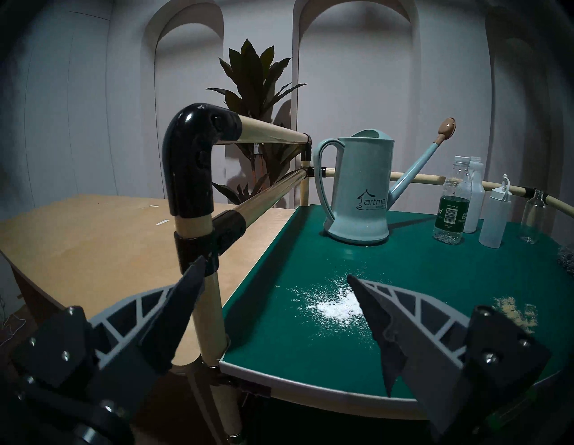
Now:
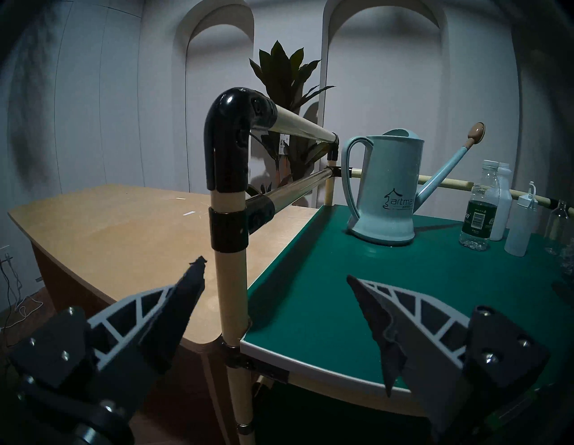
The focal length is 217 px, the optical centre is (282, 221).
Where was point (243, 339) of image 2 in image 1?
[222, 360]
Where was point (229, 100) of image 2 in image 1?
[187, 118]
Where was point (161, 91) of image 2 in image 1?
[130, 94]
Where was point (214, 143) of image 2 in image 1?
[173, 167]
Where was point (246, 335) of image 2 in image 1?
[226, 355]
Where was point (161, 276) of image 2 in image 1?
hidden
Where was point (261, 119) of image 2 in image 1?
[224, 134]
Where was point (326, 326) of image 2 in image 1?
[305, 338]
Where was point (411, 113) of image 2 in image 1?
[382, 109]
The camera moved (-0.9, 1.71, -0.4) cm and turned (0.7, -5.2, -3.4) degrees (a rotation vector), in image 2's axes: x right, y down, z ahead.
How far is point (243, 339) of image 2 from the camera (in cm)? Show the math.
In image 1: (222, 360)
Lens distortion: too large to triangulate
Depth by eye: about 19.9 cm
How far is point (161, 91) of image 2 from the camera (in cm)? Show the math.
In image 1: (130, 94)
Lens distortion: too large to triangulate
Depth by eye: about 177.5 cm
